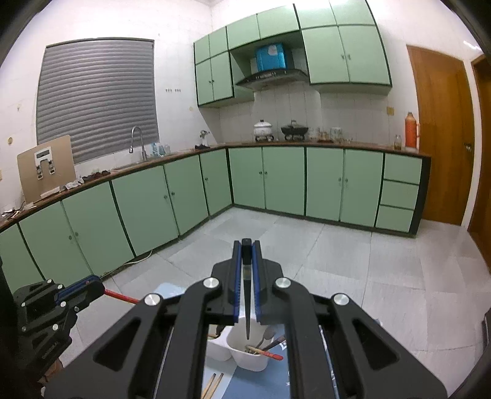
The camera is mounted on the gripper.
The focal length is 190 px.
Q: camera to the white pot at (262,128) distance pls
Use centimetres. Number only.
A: 205.5
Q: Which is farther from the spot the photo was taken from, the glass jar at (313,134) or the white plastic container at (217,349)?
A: glass jar
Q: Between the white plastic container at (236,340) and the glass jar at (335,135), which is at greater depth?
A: glass jar
